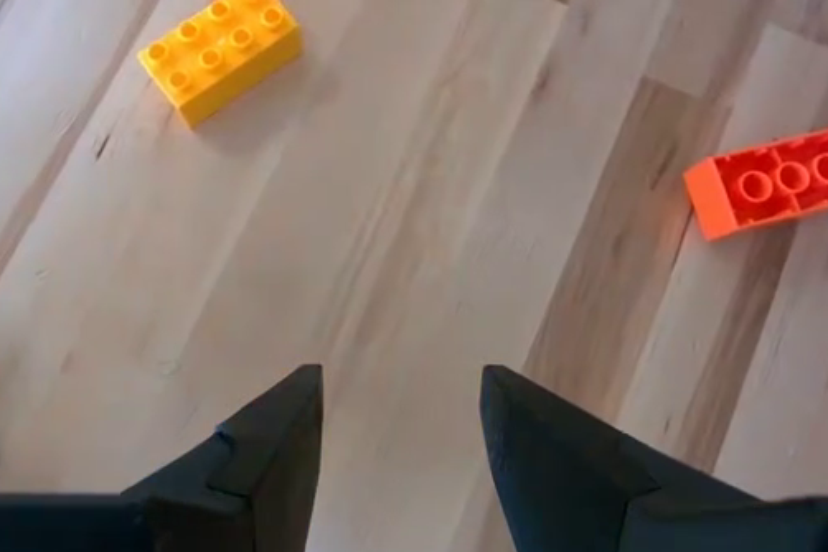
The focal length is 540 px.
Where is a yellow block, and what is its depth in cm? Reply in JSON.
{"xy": [221, 55], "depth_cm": 22.7}
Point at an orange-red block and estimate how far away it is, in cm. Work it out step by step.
Location: (785, 177)
Edge pixels: (771, 142), (792, 218)
Size in pixels = √((792 - 771)² + (218 - 142)²) = 79 px
True size ≈ 3.3 cm
Distance from the camera = focal length × true size / size in pixels = 540 × 3.3 / 79 = 22.6 cm
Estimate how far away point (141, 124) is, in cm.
24.6
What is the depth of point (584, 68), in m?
0.25
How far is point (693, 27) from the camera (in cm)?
25.3
